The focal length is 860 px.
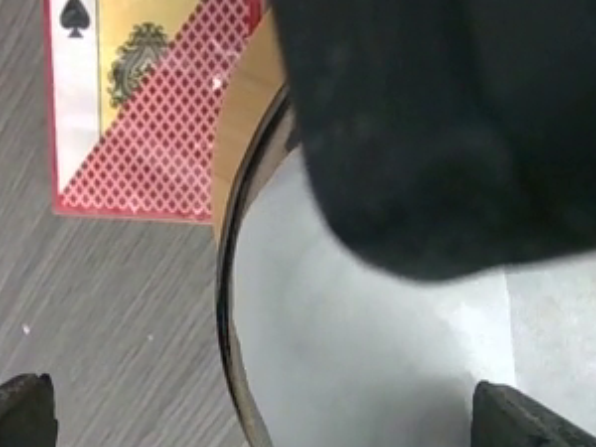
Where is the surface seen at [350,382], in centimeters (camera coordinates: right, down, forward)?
(0.8, 2.5, 13.2)

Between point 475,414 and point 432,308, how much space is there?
19 millimetres

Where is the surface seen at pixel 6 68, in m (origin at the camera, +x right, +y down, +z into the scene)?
(-0.095, -0.050, 0.283)

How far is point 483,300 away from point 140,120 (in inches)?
5.73

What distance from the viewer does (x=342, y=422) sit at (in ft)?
0.43

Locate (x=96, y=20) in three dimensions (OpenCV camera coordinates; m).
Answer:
(-0.059, -0.059, 0.255)

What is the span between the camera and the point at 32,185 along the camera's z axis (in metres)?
0.29

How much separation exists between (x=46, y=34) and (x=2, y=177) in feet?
0.19

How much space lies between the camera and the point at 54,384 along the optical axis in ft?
1.01

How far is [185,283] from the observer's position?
0.29 metres

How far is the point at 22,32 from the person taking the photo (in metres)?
0.28

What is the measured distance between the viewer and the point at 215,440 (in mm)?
305

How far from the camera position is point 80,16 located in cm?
25.5

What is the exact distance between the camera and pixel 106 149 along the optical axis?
0.866ft

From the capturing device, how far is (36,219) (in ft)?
0.96
